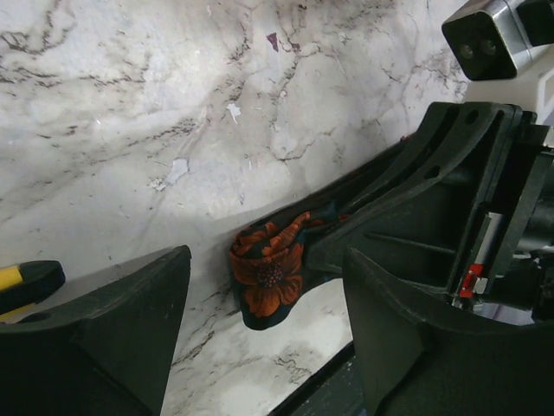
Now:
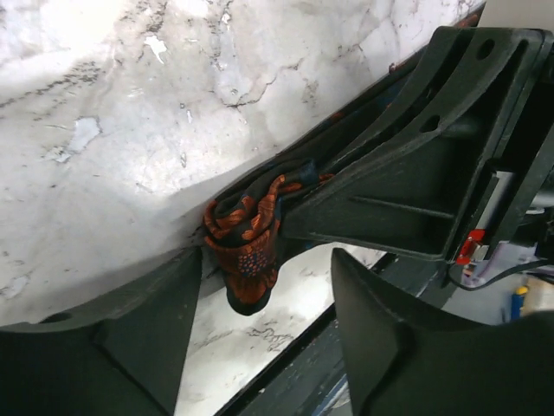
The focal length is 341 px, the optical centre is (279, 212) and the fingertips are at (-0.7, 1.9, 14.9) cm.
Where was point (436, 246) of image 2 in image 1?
[441, 280]
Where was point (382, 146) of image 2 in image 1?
[392, 191]
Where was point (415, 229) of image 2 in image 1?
[421, 264]
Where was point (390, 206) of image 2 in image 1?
[400, 242]
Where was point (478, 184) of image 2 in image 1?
[474, 223]
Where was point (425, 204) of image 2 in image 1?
[430, 241]
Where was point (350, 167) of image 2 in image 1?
[366, 207]
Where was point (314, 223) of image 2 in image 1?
[334, 256]
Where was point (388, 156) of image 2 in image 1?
[398, 198]
